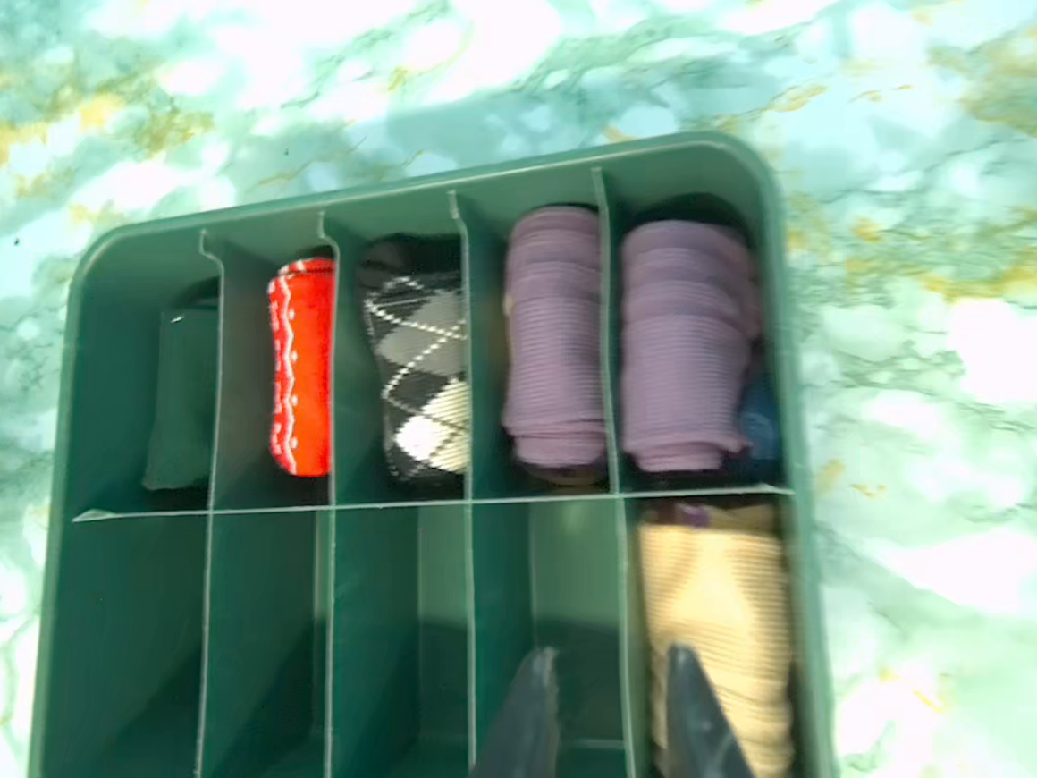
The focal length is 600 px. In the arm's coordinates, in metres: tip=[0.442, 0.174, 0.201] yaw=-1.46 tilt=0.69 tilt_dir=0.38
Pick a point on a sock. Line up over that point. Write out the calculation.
Sock: at (408, 271)
Spot straight below the gripper: (674, 557)
Offset right in the picture ≈ -0.112 m
Offset up in the picture ≈ 0.109 m
Picture right, in the arm's axes = (cos(yaw), sin(yaw)) = (cos(-1.46), sin(-1.46)) = (0.111, -0.994)
Picture up, in the arm's axes = (-sin(yaw), cos(yaw)) = (0.994, 0.111)
Move = offset right * picture right + offset up * picture up = -0.112 * (0.111, -0.994) + 0.109 * (0.994, 0.111) = (0.096, 0.123) m
Target = tip + move = (0.442, 0.174) + (0.096, 0.123) = (0.538, 0.297) m
Length of the move = sqrt(0.096^2 + 0.123^2) = 0.156 m
Lined up already (within 0.02 m)? 0.156 >= 0.02, so no
